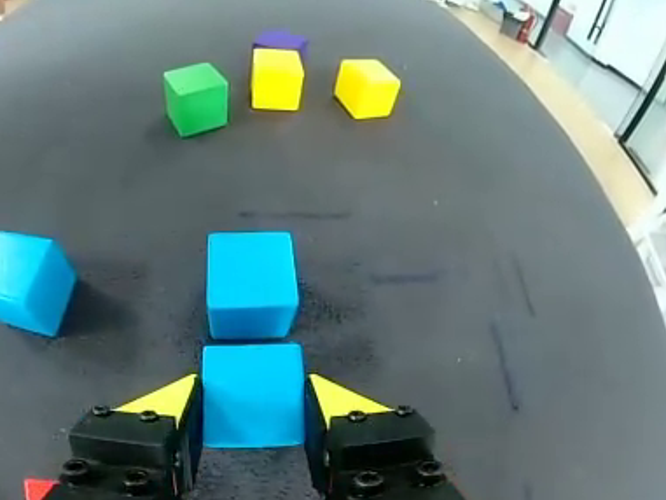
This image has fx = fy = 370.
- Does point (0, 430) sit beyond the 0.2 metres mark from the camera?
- No.
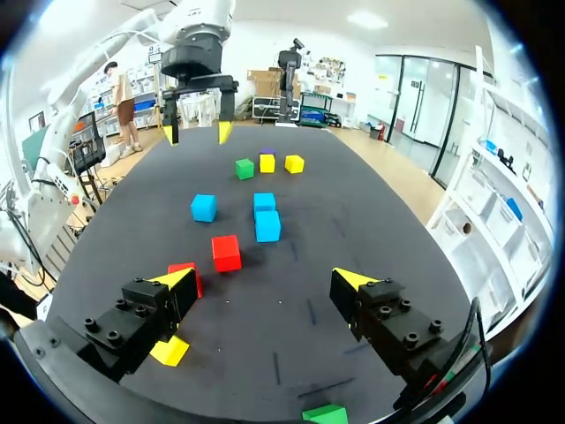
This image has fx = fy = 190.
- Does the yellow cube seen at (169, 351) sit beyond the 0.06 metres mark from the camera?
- Yes.
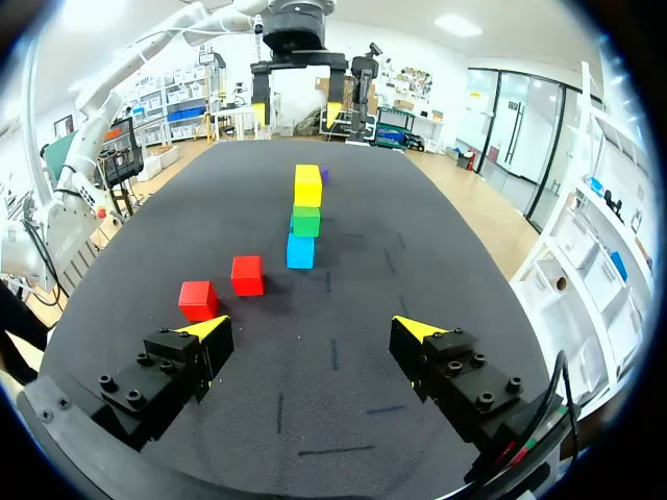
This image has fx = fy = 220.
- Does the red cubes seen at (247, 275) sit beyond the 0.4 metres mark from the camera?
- No.
